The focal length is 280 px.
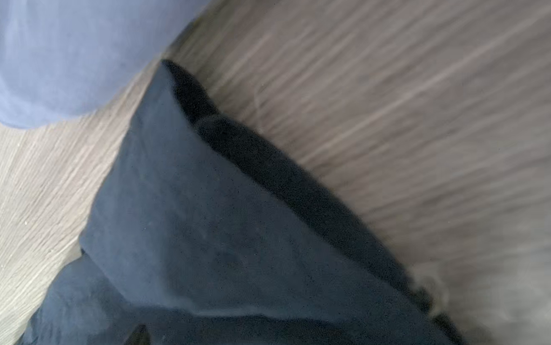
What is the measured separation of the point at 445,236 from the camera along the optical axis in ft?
0.246

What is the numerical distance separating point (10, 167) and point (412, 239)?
9.31 inches

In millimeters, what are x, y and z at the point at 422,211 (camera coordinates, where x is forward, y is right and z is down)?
(76, 34, 9)

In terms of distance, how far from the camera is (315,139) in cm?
8.1

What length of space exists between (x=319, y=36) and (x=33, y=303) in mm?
288

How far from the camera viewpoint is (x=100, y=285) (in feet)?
0.439

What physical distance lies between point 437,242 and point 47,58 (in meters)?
0.116

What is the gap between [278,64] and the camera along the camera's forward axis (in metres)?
0.079

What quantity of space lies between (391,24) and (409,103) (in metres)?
0.017

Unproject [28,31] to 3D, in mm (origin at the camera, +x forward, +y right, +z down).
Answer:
(72, -73, -40)

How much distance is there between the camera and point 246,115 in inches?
3.41

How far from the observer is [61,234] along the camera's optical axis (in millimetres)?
154

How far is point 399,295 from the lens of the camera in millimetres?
78

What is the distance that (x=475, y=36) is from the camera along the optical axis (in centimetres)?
6.4

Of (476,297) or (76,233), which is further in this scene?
(76,233)

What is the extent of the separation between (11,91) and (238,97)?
0.263ft

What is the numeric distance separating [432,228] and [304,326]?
0.043m

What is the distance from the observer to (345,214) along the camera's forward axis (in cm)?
8.1

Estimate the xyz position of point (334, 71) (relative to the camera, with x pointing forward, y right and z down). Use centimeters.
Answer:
(7.5, 1.4, -2.3)

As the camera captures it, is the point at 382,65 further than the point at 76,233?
No
